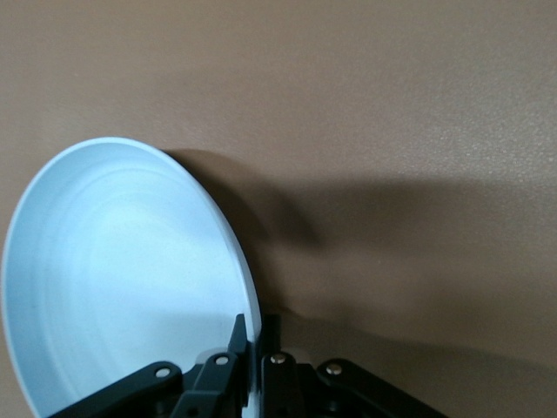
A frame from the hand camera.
Point (181, 263) appears at a camera distance of 0.186 m.
The distance of point (74, 272) from point (486, 127) is about 0.243 m.
Measured from the camera, point (303, 347) is 0.163 m away.
